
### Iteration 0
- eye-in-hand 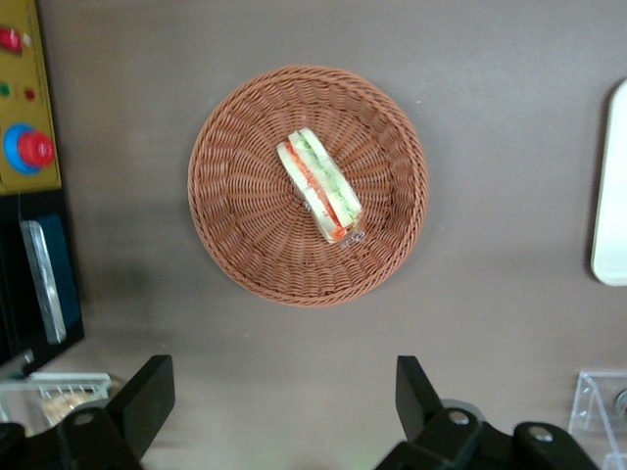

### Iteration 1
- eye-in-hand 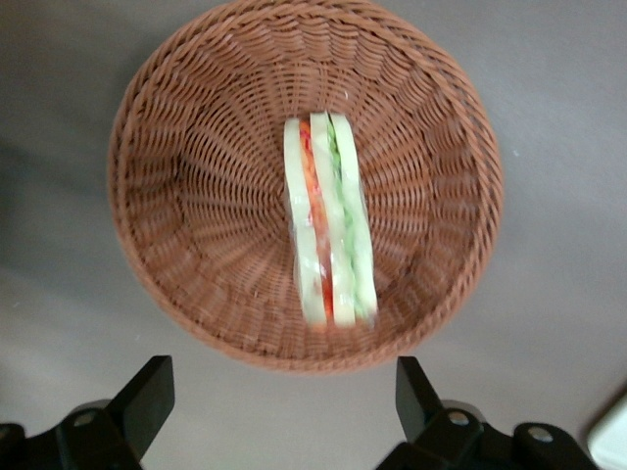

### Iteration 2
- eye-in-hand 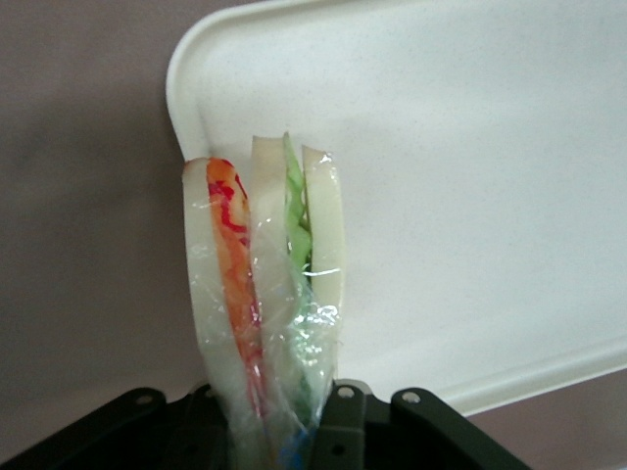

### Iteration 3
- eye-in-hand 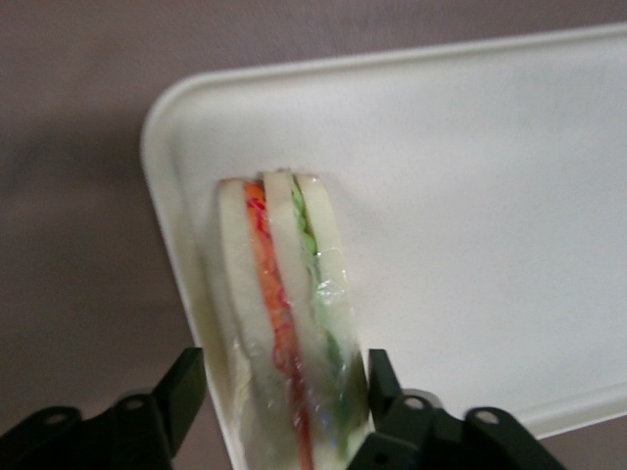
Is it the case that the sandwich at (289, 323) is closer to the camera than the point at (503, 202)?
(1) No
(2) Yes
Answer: 2
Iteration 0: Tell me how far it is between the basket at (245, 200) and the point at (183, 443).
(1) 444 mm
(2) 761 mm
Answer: 1
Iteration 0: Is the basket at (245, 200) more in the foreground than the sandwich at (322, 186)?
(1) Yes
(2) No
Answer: 2
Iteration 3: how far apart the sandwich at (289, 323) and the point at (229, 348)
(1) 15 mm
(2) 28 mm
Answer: 2
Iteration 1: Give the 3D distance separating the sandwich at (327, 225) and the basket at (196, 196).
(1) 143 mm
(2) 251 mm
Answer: 1
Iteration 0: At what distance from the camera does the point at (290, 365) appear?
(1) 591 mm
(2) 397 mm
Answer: 1
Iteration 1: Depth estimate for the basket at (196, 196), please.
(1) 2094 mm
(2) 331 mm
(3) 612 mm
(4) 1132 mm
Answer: 2
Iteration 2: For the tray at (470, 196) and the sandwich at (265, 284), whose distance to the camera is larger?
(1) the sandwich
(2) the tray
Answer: 2
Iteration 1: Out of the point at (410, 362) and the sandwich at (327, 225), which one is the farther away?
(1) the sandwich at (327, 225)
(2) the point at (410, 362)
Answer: 1
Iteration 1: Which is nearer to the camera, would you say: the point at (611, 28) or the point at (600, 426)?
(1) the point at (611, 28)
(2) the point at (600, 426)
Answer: 1
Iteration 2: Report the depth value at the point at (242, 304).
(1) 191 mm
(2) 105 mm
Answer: 2
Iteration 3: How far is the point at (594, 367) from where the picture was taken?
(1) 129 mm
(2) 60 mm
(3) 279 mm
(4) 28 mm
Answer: 3
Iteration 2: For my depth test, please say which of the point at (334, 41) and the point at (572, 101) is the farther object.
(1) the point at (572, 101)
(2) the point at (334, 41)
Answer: 1
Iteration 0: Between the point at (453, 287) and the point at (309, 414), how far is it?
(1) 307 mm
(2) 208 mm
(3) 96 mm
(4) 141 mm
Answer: 1
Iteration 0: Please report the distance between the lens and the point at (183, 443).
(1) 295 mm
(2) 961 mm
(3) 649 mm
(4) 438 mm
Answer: 3
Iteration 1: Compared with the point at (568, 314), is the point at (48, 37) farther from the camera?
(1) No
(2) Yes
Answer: 1
